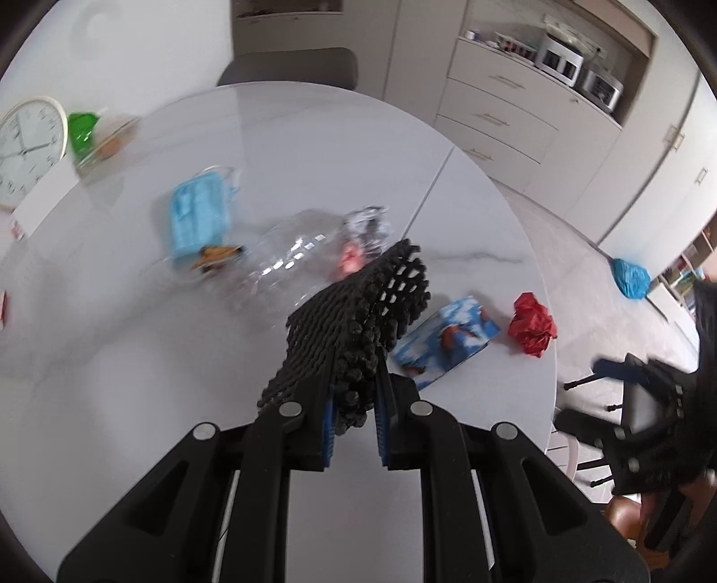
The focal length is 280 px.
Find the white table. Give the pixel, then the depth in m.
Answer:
(135, 337), 0.211 m

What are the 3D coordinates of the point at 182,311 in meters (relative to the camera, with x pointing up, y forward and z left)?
(-0.019, 0.233, 0.168)

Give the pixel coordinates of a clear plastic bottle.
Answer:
(287, 265)

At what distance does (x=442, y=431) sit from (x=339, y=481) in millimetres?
159

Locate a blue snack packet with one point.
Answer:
[448,345]

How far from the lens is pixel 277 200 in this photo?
32.3 cm

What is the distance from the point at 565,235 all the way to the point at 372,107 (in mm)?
1820

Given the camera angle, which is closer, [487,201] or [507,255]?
[507,255]

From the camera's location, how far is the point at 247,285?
0.26 m

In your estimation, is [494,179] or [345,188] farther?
[494,179]

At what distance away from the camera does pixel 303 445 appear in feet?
0.21

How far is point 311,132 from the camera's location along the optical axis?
0.43m

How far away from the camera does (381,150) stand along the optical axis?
0.41m

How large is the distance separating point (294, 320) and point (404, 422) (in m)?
0.09

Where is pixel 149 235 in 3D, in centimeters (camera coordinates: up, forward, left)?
(7.4, 27.9, 26.5)

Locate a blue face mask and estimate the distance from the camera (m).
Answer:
[197, 215], 0.262 m

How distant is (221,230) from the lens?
10.94 inches

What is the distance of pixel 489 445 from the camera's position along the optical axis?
0.06m

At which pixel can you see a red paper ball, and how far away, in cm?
(533,323), 21.9 cm

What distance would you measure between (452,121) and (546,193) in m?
0.82

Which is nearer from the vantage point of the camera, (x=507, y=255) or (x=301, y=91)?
(x=507, y=255)

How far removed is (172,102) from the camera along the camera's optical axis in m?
0.55

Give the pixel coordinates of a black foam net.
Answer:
[359, 323]
